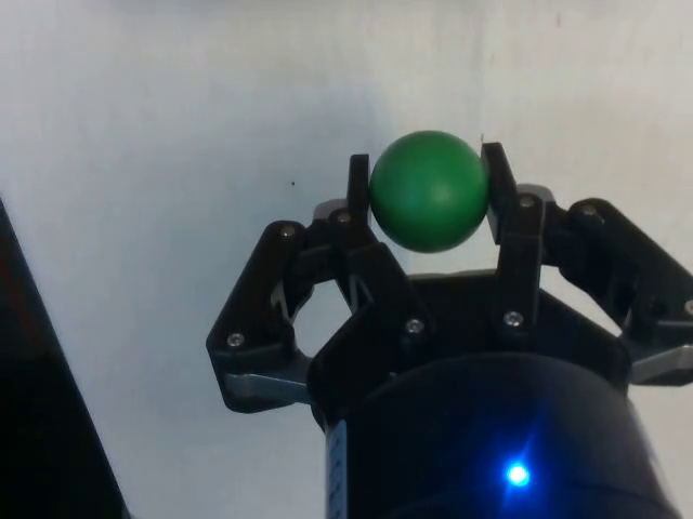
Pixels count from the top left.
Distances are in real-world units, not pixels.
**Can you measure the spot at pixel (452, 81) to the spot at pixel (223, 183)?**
5.6 in.

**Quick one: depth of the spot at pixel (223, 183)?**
15.3 in.

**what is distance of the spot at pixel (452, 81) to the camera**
13.8 in.

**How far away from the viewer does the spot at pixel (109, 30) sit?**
13.5 in.

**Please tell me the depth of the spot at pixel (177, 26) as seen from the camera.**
13.4 in.

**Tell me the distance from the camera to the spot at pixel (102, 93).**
14.2 in.

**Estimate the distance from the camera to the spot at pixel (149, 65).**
13.8 in.

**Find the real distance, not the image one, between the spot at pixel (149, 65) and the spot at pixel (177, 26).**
1.0 in.

